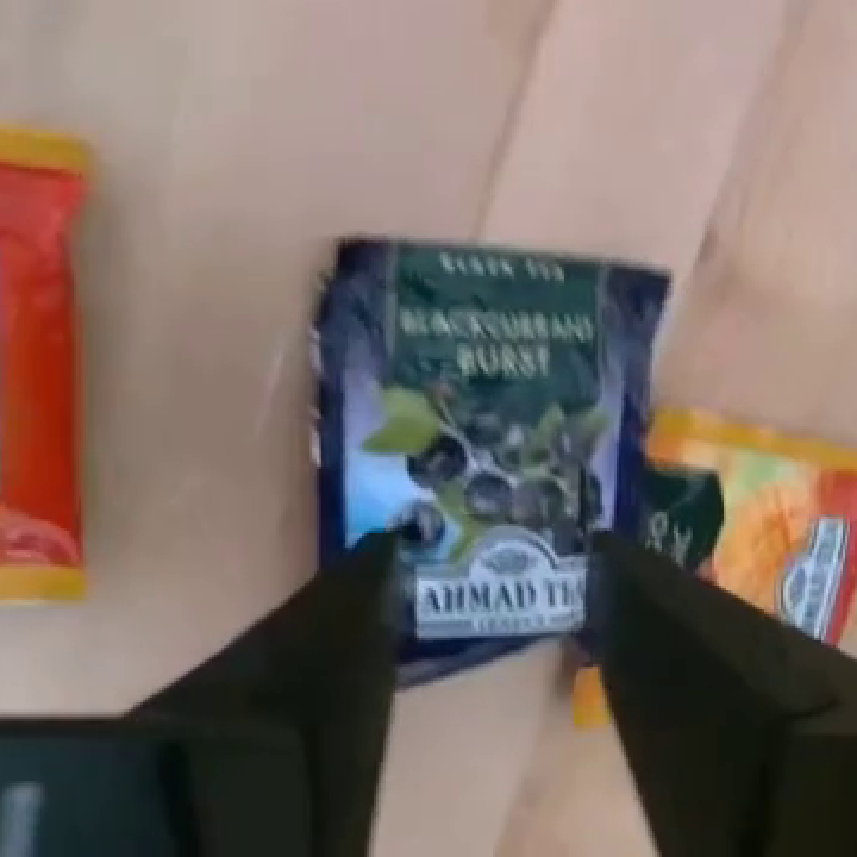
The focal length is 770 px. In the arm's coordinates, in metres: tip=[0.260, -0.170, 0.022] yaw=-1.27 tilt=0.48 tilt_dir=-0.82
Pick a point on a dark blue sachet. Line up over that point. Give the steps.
Dark blue sachet: pixel (491, 453)
Spot straight below the gripper: (452, 544)
Gap right in the picture ≈ 0.007 m
Gap up in the picture ≈ 0.015 m
Picture right, in the arm's axes = (cos(yaw), sin(yaw)) = (cos(-1.27), sin(-1.27)) = (0.296, -0.955)
Picture up, in the arm's axes = (-sin(yaw), cos(yaw)) = (0.955, 0.296)
Move = gap right · picture right + gap up · picture up = 0.007 · (0.296, -0.955) + 0.015 · (0.955, 0.296) = (0.016, -0.002) m
Goal = tip + move = (0.260, -0.170) + (0.016, -0.002) = (0.276, -0.172) m
Distance to move = √(0.016² + (-0.002)²) = 0.016 m
Already lined up (within 0.02 m)? 0.016 < 0.02, so yes
